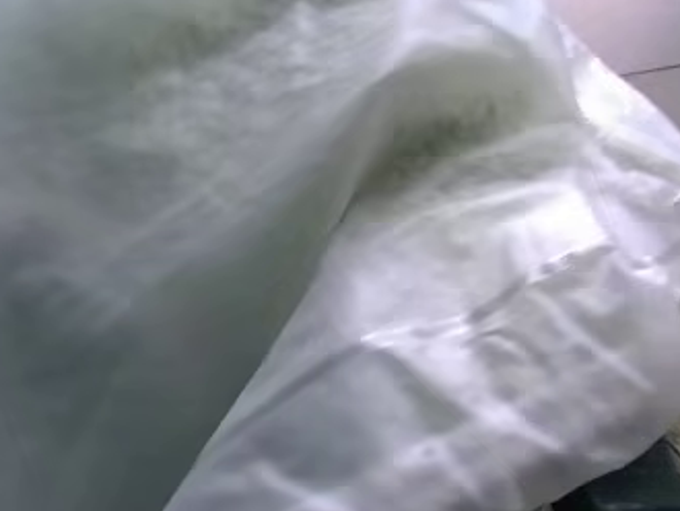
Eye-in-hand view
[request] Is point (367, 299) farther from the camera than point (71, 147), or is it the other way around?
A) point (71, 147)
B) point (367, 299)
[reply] A
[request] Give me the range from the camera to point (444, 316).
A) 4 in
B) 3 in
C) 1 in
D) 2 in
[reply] B
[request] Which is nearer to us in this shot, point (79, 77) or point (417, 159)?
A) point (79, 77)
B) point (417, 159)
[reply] B
